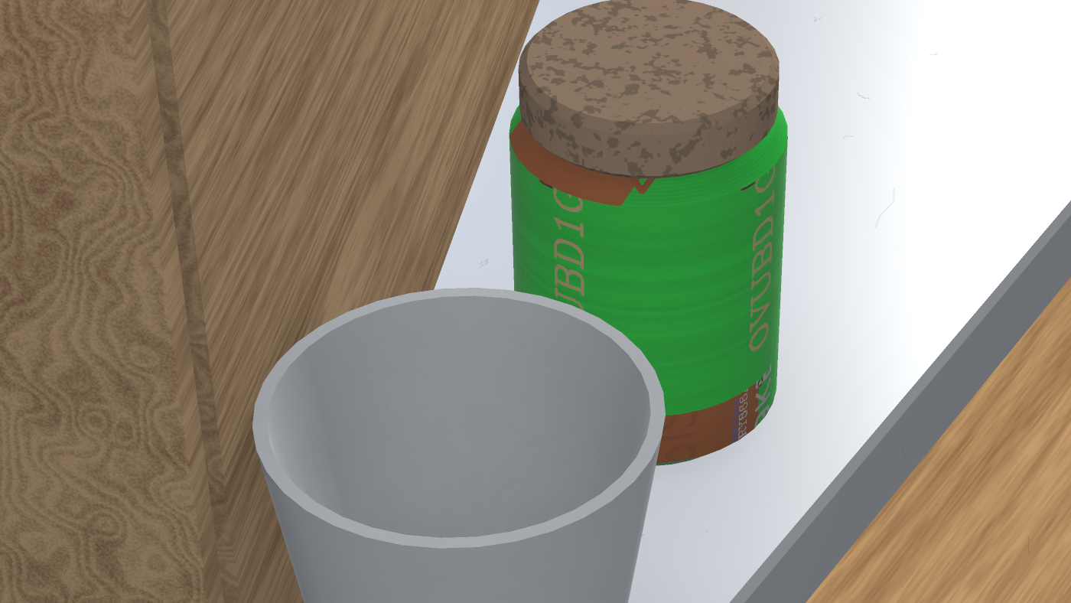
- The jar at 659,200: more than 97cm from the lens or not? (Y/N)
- N
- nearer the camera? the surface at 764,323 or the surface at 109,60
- the surface at 109,60
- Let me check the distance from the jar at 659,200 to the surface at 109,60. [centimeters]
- about 17.5cm
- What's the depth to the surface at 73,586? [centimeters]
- about 51.8cm
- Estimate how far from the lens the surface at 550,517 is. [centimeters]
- about 56.6cm
